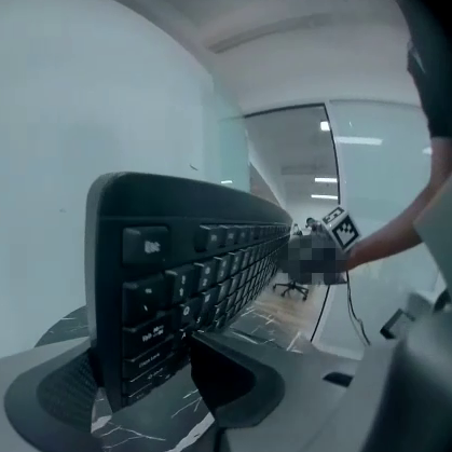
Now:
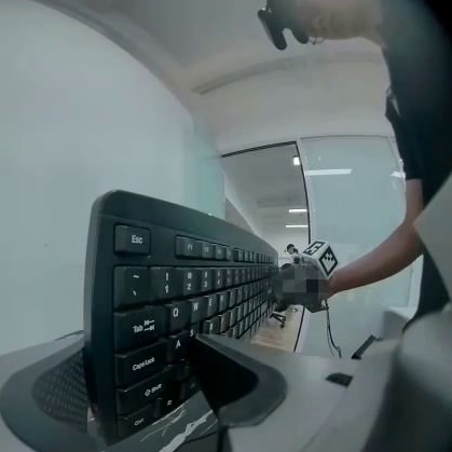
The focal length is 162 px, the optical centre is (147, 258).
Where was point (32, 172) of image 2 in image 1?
[41, 135]
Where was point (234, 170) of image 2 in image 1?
[258, 133]
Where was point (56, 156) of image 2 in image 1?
[65, 118]
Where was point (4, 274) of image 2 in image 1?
[19, 244]
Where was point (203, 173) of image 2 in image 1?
[225, 134]
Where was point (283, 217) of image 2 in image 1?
[308, 186]
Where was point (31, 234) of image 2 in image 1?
[45, 201]
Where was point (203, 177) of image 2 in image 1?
[225, 138]
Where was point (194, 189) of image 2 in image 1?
[216, 150]
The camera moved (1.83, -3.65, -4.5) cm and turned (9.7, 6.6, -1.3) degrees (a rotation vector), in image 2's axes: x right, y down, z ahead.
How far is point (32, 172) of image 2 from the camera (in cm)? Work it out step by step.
Same point in image 1: (41, 135)
Lens distortion: too large to triangulate
Depth: about 49.0 cm
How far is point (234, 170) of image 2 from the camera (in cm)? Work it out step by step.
Same point in image 1: (258, 133)
Lens distortion: too large to triangulate
Depth: about 241.5 cm
